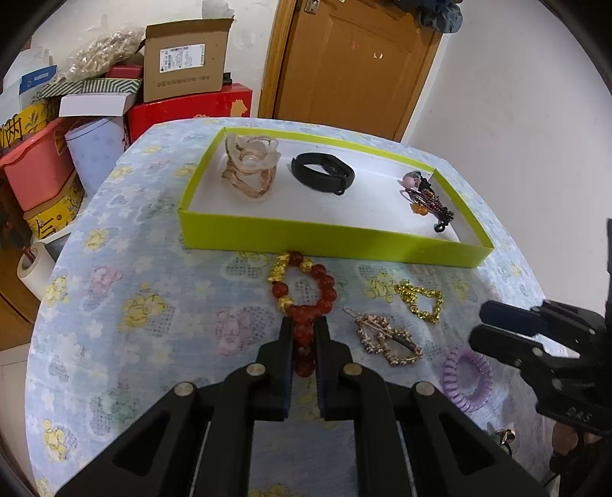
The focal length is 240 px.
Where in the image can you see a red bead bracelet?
(306, 294)

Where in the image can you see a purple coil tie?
(467,379)

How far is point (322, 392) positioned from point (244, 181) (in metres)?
0.156

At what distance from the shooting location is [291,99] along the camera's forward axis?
30.74 inches

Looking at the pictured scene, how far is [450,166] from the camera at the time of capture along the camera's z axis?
0.414m

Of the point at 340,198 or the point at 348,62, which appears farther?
the point at 348,62

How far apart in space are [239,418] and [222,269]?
0.105 m

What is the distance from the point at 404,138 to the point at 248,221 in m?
1.504

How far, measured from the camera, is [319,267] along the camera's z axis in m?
0.156

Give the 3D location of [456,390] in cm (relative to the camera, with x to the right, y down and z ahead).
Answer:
(10.2, 8.5, 11.5)

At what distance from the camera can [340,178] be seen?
207mm

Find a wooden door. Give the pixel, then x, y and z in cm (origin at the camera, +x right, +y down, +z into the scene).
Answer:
[352, 65], at (21.4, -84.8, 73.1)

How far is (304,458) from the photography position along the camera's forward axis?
3.35 inches

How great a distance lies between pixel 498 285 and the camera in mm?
197

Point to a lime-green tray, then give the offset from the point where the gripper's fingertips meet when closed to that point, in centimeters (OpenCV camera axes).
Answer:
[329,239], offset (1.8, -5.0, 2.2)

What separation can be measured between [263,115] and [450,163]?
1028mm

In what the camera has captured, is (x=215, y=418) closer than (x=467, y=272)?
Yes

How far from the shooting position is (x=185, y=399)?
0.060 meters

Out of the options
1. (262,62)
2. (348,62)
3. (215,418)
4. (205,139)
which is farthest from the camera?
(348,62)

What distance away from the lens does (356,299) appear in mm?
151

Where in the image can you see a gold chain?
(421, 302)

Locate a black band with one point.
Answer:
(322, 174)

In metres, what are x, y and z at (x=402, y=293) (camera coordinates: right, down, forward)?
(0.074, 0.023, 0.162)
